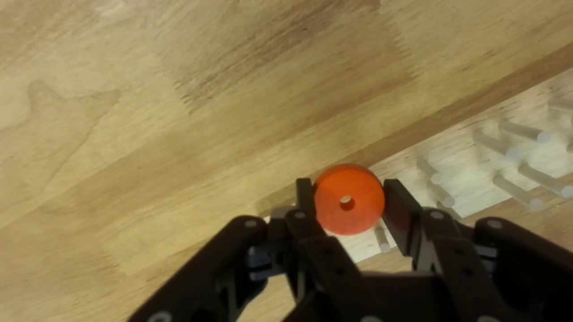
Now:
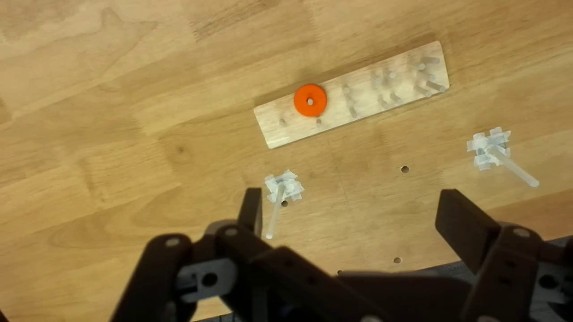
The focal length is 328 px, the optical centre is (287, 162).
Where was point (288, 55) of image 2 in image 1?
[359, 112]
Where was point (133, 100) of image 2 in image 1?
[99, 224]
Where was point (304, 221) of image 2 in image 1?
out of view
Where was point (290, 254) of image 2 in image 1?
on the gripper
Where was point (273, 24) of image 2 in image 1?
[325, 61]
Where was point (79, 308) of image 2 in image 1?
out of view
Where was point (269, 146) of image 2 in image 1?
hidden
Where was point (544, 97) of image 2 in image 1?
out of view
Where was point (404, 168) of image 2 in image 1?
out of view
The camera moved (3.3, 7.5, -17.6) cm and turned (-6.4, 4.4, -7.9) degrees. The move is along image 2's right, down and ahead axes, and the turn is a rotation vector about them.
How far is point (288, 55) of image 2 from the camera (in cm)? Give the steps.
In image 1: (359, 112)
Lens distortion: small
With the camera's turn undone = (359, 112) rotated by (6.4, -4.4, 7.9) degrees = (343, 84)
Shift in x = 343 - 288 = 55 px
Pixels from centre = 343 - 287 = 56 px
Depth = (focal length * move right - pixels from centre * move ahead) / shift = (328 * 3.3 - 56 * (-17.6)) / 55 = (1082.4 - (-985.6)) / 55 = 2068 / 55 = 37.6 cm
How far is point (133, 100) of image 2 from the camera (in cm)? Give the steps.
In image 1: (99, 224)
Lens distortion: small
With the camera's turn undone = (99, 224) rotated by (6.4, -4.4, 7.9) degrees = (62, 160)
Shift in x = 62 - 133 = -71 px
Pixels from centre = 62 - 287 = -225 px
Depth = (focal length * move right - pixels from centre * move ahead) / shift = (328 * 3.3 - (-225) * (-17.6)) / (-71) = (1082.4 - 3960) / (-71) = -2877.6 / (-71) = 40.5 cm
